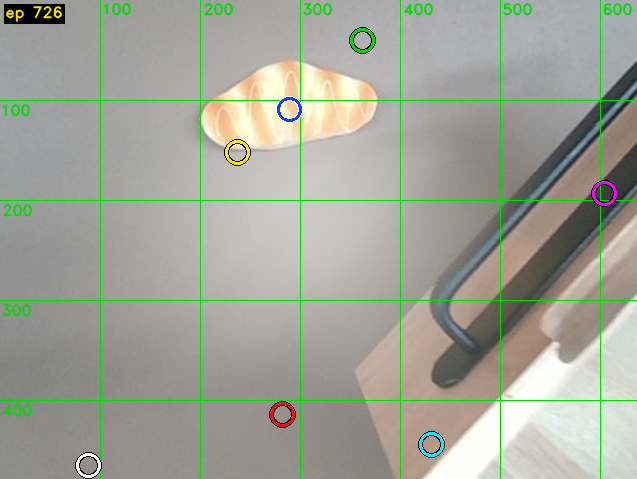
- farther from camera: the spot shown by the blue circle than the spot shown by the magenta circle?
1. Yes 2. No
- 1
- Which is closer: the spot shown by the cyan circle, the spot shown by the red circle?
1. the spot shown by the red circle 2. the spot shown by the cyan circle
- 2
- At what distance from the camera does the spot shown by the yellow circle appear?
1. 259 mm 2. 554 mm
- 2
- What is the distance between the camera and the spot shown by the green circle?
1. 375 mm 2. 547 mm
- 2
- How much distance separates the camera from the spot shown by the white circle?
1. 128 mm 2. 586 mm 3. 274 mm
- 2
